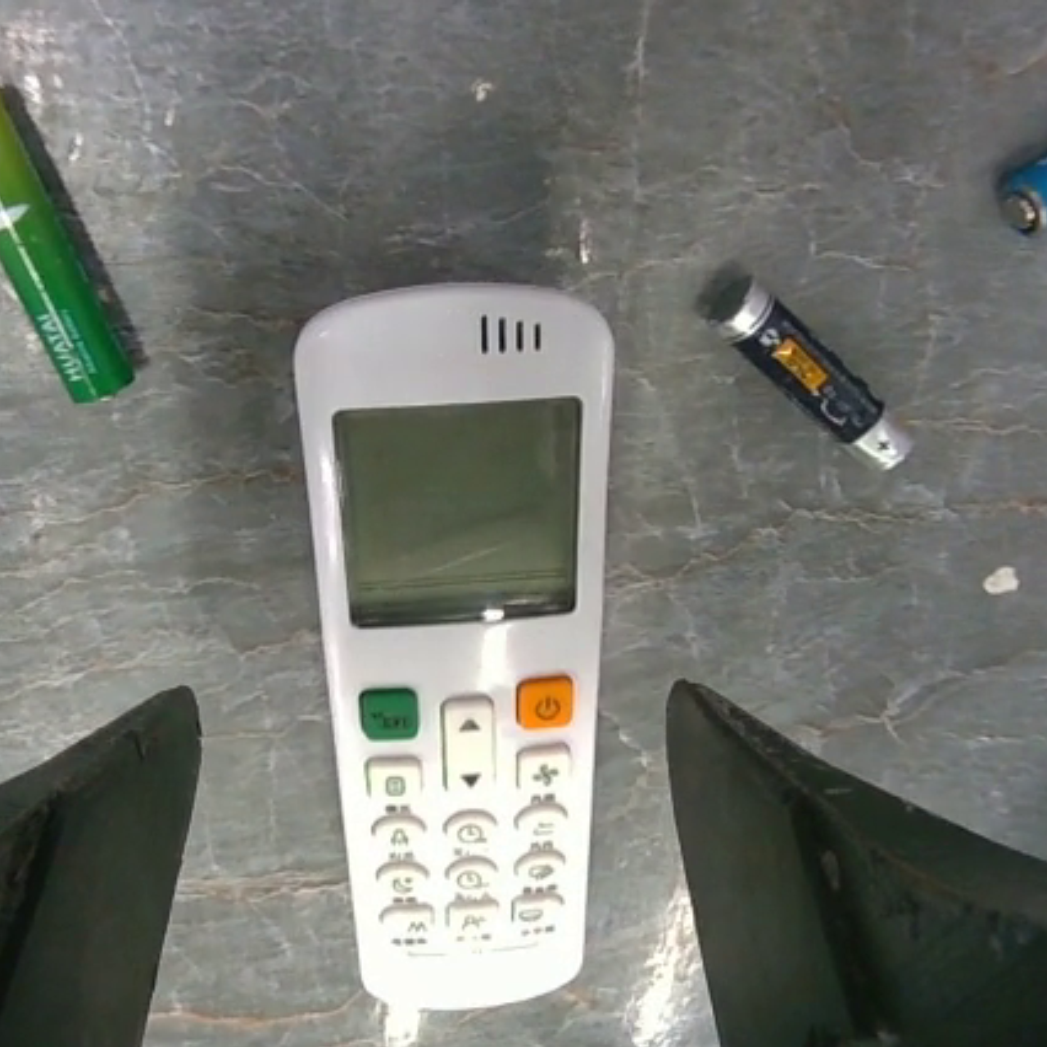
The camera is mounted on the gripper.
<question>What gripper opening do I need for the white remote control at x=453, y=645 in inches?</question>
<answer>1.8 inches</answer>
